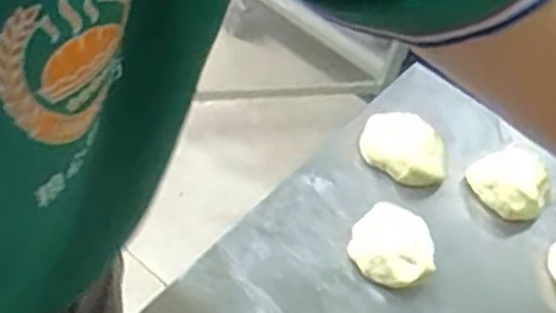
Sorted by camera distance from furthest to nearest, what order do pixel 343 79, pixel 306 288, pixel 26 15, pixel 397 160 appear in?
pixel 343 79 → pixel 397 160 → pixel 306 288 → pixel 26 15

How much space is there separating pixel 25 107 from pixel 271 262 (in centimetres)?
40.5

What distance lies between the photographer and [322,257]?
634mm

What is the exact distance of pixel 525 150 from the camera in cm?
68.3

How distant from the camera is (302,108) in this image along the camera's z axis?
175.0 cm

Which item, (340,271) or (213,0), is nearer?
(213,0)

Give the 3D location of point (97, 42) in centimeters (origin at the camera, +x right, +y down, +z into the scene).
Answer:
(-5.3, -3.4, 23.6)

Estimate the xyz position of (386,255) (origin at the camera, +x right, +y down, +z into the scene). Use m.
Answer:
(0.081, 0.075, 0.607)

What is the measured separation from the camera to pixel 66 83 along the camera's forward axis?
235mm

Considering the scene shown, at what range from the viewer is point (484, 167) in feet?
2.238

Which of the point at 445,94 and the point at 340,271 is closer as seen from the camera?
the point at 340,271

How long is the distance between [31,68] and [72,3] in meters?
0.022

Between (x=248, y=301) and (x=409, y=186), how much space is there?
0.173m

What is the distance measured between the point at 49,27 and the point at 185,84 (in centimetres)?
6.9

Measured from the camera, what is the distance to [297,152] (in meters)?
1.727

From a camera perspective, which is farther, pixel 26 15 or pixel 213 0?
pixel 213 0

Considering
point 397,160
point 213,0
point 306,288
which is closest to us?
point 213,0

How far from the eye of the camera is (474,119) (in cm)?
71.5

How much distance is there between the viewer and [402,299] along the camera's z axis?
2.090 feet

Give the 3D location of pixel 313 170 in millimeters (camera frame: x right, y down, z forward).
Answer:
(29, 12, 680)

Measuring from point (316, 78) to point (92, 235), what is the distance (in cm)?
145.0

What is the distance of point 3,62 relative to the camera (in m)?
0.226
